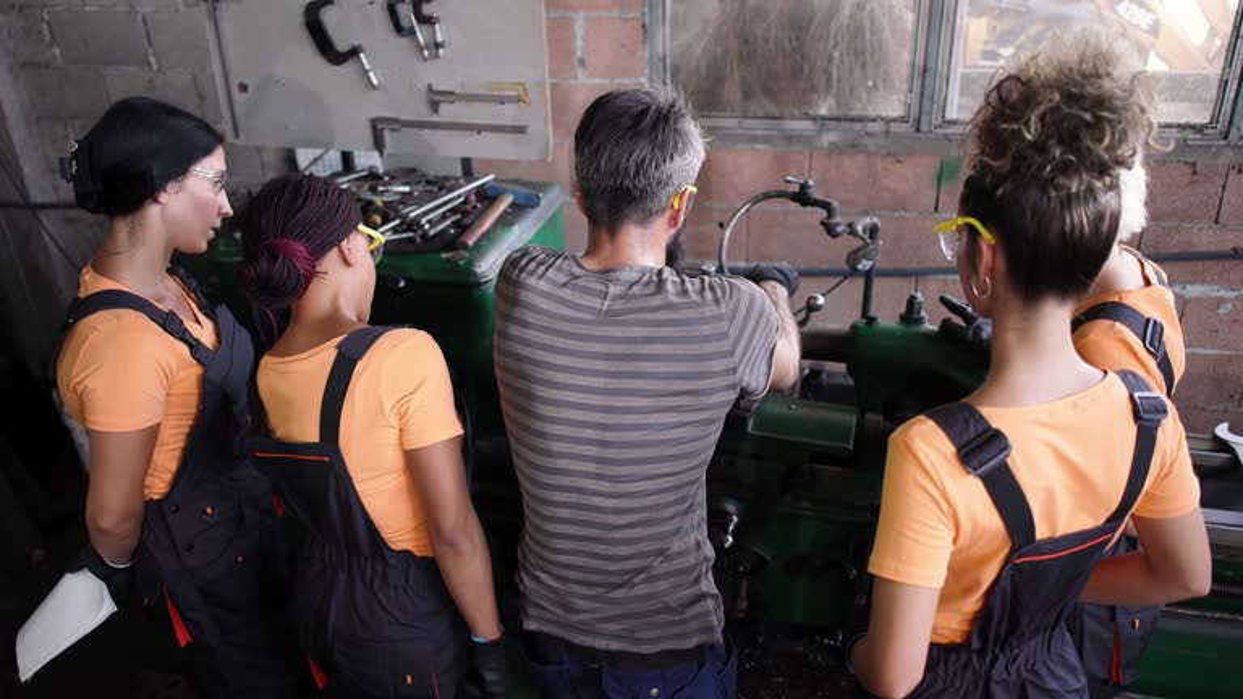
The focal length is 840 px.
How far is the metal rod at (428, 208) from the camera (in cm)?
204.1
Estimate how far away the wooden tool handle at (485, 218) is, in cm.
201.4
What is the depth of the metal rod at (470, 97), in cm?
238.1
